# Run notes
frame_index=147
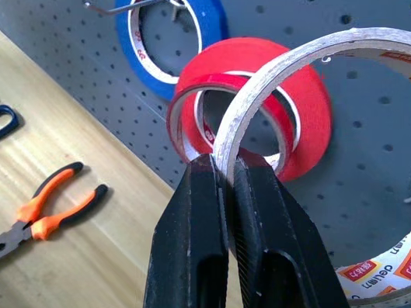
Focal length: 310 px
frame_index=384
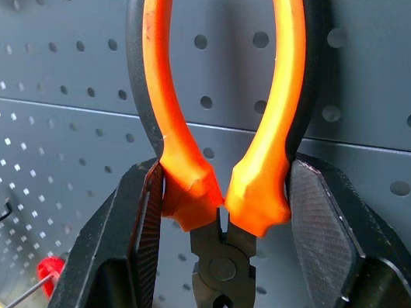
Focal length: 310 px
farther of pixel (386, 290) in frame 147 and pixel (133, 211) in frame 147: pixel (133, 211) in frame 147
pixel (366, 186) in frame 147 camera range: 235mm
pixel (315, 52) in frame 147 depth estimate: 82mm
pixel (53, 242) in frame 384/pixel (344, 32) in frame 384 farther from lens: pixel (53, 242) in frame 384
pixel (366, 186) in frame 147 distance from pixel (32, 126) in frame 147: 375mm
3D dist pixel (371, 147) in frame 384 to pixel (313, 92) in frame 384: 40mm
